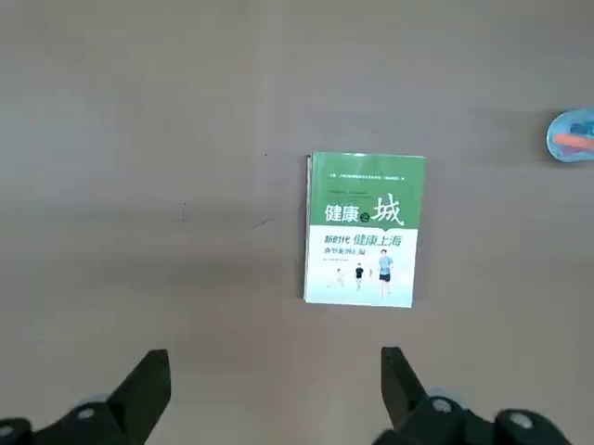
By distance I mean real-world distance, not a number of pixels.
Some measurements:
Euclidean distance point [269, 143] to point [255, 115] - 4.9 cm
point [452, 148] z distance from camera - 59.1 cm
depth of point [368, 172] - 55.1 cm
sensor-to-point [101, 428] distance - 9.5 cm
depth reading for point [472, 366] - 64.3 cm
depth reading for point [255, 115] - 57.7 cm
